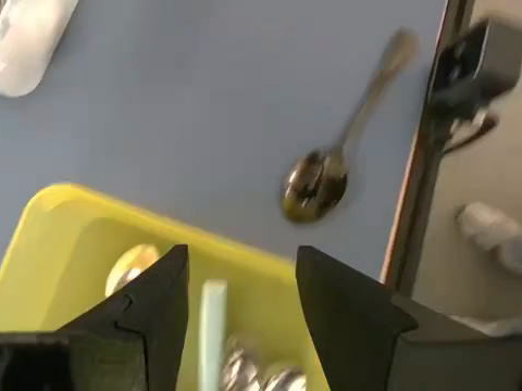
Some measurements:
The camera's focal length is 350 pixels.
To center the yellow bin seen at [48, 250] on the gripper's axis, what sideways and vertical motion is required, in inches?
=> 4.3 inches to the left; 1.8 inches down.
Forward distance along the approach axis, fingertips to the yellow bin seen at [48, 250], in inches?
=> Around 3.5 inches.
